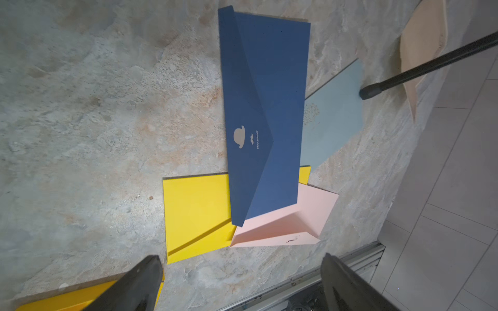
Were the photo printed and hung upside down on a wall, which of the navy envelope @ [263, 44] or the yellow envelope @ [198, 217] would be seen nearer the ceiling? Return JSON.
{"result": "the yellow envelope"}
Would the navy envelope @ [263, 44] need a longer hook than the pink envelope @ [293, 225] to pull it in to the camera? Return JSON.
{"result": "no"}
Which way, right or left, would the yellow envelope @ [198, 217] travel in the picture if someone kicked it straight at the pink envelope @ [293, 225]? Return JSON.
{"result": "right"}
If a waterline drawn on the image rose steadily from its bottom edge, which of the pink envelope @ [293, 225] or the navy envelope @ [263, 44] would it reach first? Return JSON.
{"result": "the pink envelope"}
